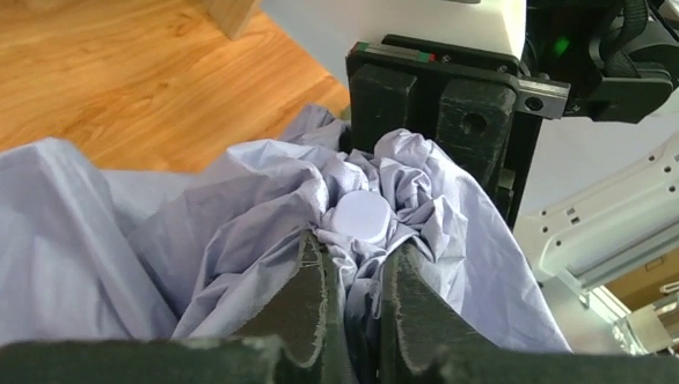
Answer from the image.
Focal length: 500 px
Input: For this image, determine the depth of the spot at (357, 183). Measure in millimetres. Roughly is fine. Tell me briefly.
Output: I'd say 140 millimeters.
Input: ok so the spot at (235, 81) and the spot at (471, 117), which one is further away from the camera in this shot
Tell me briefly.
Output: The spot at (235, 81) lies farther out.
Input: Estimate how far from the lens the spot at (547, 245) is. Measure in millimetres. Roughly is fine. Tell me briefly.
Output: The camera is 489 millimeters from the spot at (547, 245).
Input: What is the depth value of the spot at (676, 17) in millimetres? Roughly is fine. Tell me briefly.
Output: That's 256 millimeters.
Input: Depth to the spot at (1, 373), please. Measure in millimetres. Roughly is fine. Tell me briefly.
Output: I'd estimate 35 millimeters.
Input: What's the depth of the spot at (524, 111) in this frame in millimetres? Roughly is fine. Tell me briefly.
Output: About 165 millimeters from the camera.
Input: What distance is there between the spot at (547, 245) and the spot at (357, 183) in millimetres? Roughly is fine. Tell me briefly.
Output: 408 millimeters or so.
